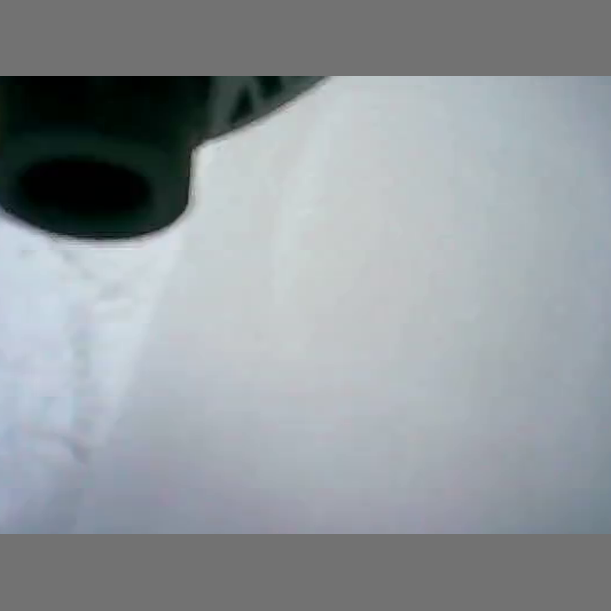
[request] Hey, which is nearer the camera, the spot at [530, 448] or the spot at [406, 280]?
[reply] The spot at [406, 280]
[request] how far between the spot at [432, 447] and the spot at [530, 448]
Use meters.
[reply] 0.042 metres
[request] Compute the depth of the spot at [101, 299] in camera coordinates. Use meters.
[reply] 0.200 metres
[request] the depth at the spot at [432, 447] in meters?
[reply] 0.230 metres
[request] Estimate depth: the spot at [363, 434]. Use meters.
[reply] 0.227 metres
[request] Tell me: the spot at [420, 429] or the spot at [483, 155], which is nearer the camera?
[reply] The spot at [483, 155]
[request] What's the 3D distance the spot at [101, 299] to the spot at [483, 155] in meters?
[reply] 0.151 metres
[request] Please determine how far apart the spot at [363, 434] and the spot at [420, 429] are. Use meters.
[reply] 0.024 metres
